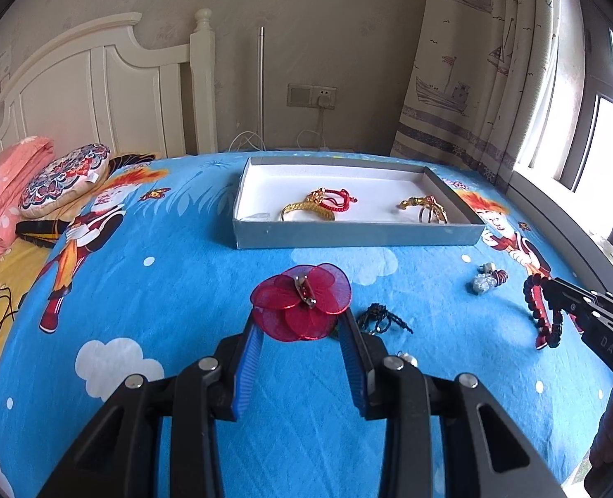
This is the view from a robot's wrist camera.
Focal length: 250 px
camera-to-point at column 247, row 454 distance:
10.8 cm
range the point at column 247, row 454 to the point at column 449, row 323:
18.2 cm
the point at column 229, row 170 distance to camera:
36.4 cm
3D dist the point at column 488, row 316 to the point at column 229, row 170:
38.5 cm
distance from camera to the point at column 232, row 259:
22.8 cm
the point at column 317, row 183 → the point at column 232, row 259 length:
18.0 cm
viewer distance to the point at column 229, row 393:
6.4 cm
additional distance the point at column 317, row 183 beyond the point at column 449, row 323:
16.5 cm
